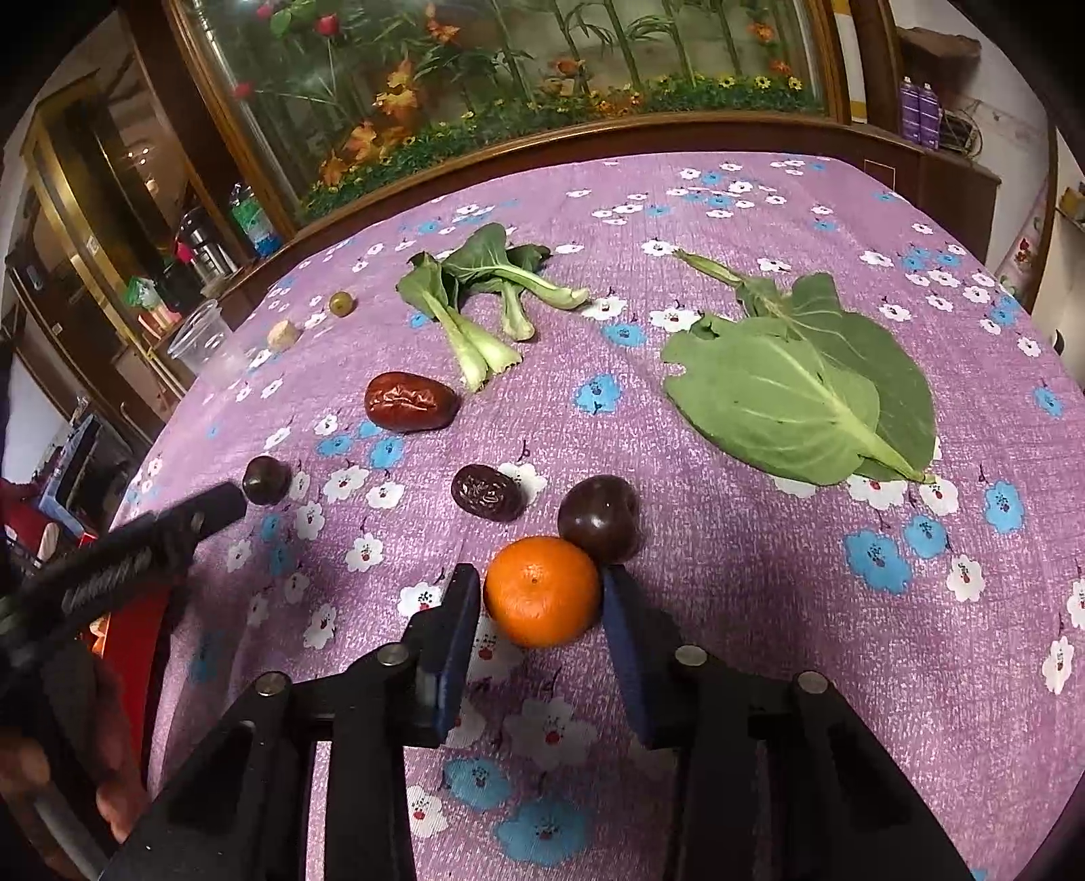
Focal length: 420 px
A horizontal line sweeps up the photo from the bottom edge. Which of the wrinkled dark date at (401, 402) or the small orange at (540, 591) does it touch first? the small orange
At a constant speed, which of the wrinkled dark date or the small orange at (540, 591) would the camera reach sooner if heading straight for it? the small orange
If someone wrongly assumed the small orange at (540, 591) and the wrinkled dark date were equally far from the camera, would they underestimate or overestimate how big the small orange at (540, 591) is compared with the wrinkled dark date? overestimate
